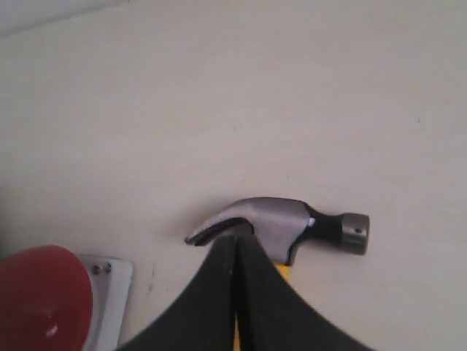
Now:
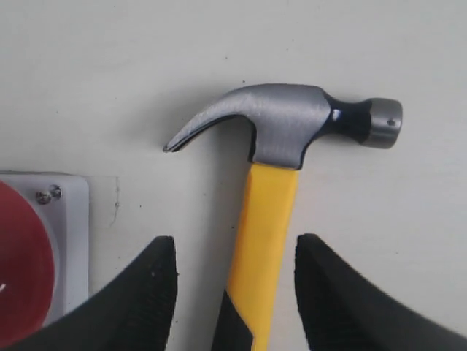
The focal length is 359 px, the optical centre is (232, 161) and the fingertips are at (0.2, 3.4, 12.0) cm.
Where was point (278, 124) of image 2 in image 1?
[270, 227]
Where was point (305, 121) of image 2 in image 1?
[291, 225]
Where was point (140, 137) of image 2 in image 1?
[172, 235]
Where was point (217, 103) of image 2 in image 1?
[227, 209]
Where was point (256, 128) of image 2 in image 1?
[254, 229]
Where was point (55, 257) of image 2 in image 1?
[94, 318]
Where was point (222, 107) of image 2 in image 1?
[230, 212]
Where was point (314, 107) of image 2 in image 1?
[298, 216]
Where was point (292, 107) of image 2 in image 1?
[282, 214]
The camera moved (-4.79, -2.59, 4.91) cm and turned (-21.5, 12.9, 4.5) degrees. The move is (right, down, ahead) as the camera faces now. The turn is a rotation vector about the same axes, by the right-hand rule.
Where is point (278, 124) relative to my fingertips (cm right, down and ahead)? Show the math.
Match in image 1: (270, 227)
Lens distortion: small
With the camera's turn undone = (270, 227) rotated by (21.5, -12.9, -4.5) degrees = (188, 90)
Disparity in x = 188 - 278 = -90 px
Pixels from centre = 188 - 232 = -44 px
Depth = (focal length * move right - pixels from centre * move ahead) / disparity = (359 * (-4.79) - (-44) * 4.91) / (-90) = (-1719.61 - (-216.04)) / (-90) = -1503.57 / (-90) = 16.7 cm
Right of the camera = (x - centre x) * depth / focal length = (278 - 232) * 16.7 / 359 = 2.1 cm
Down from the camera = (y - centre y) * depth / focal length = (124 - 161) * 16.7 / 359 = -1.7 cm
From the fingertips = (right, down, depth) - fingertips = (2.1, -1.7, 16.7) - (0.2, 3.4, 12.0) = (1.9, -5.1, 4.7) cm
Between the fingers? no
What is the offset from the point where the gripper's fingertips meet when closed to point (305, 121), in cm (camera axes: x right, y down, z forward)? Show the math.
Match in image 1: (291, 225)
Lens distortion: small
With the camera's turn undone = (291, 225) rotated by (21.5, -12.9, -4.5) degrees = (208, 87)
Disparity in x = 208 - 305 = -97 px
Pixels from centre = 208 - 232 = -24 px
Depth = (focal length * move right - pixels from centre * move ahead) / disparity = (359 * (-4.79) - (-24) * 4.91) / (-97) = (-1719.61 - (-117.84)) / (-97) = -1601.77 / (-97) = 16.5 cm
Right of the camera = (x - centre x) * depth / focal length = (305 - 232) * 16.5 / 359 = 3.4 cm
Down from the camera = (y - centre y) * depth / focal length = (121 - 161) * 16.5 / 359 = -1.8 cm
From the fingertips = (right, down, depth) - fingertips = (3.4, -1.8, 16.5) - (0.2, 3.4, 12.0) = (3.2, -5.2, 4.5) cm
Between the fingers? no
